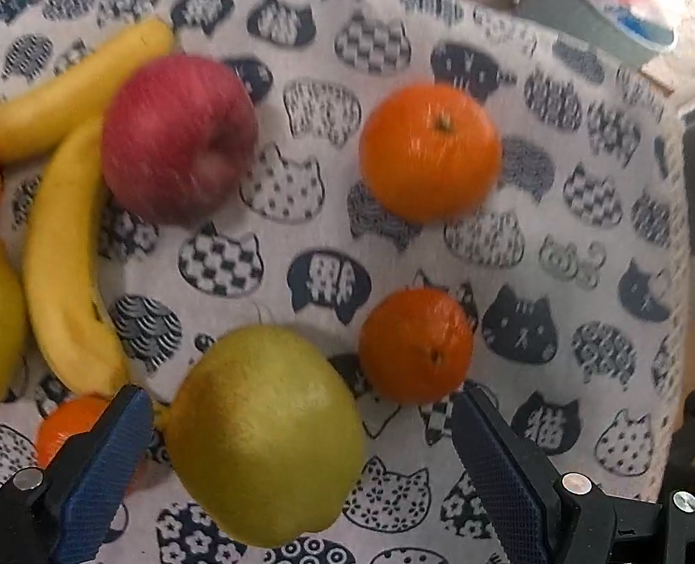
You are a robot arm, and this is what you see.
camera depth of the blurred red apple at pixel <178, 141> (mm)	141
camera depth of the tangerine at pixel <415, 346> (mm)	157
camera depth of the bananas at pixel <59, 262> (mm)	152
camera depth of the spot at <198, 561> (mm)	155
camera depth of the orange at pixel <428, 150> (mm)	164
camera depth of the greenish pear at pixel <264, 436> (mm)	124
